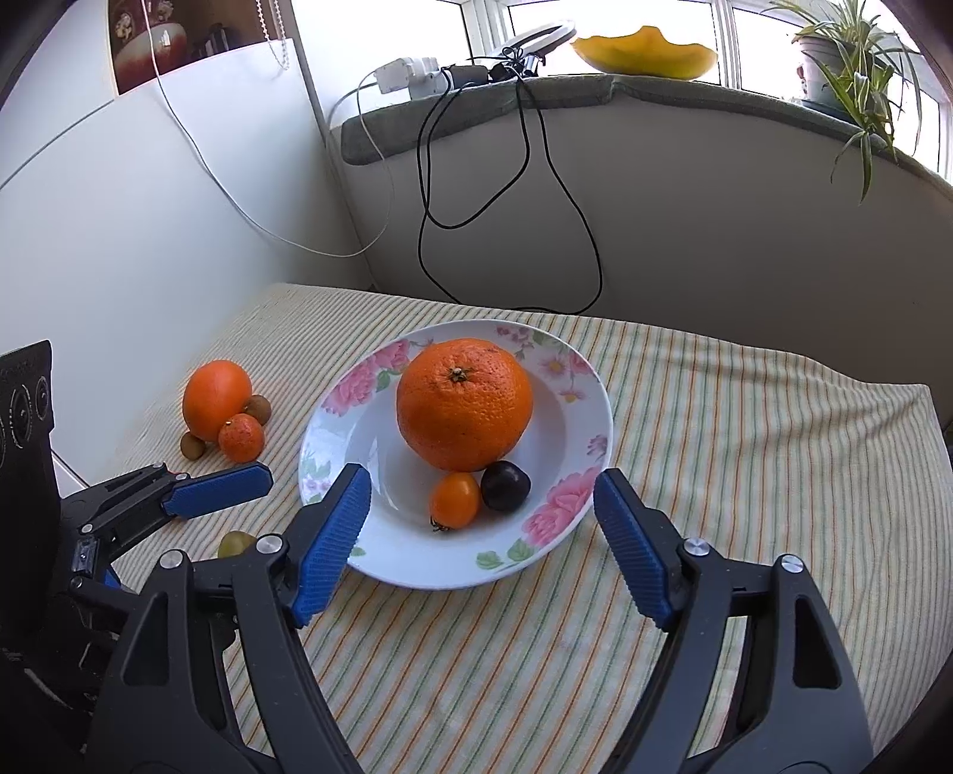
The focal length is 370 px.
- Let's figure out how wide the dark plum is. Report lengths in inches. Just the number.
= 1.0
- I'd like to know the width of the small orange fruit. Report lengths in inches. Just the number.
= 1.0
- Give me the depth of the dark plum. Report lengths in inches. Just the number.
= 6.7
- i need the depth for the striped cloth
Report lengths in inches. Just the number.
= 6.8
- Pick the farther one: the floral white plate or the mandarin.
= mandarin
